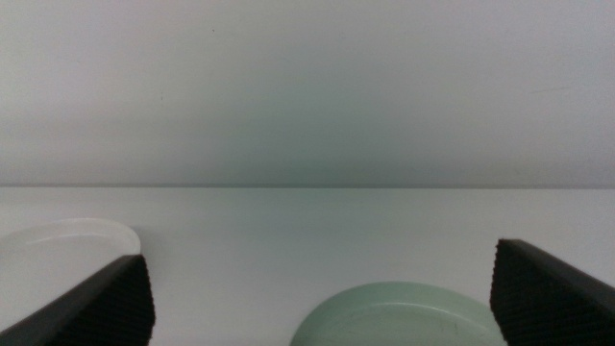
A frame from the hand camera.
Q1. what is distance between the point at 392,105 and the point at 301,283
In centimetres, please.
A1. 29.8

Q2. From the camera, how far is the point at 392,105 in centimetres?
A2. 60.6

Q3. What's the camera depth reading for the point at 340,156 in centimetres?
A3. 64.0

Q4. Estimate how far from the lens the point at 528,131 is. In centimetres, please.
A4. 61.7

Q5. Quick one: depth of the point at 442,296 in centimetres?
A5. 41.0

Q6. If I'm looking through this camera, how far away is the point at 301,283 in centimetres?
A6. 43.0

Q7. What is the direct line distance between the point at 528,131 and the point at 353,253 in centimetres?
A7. 33.5

